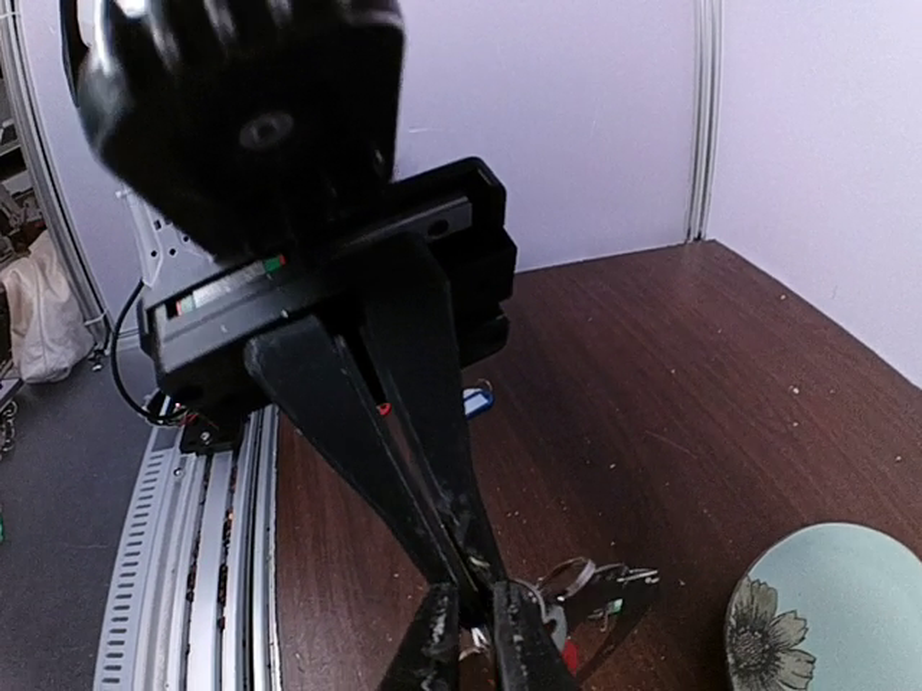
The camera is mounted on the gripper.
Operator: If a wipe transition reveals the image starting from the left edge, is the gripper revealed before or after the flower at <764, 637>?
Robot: Before
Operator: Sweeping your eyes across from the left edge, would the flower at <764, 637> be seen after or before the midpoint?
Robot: After
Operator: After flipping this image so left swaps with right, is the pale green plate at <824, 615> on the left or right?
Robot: Left
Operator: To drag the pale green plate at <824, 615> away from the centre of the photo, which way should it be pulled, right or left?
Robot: Right
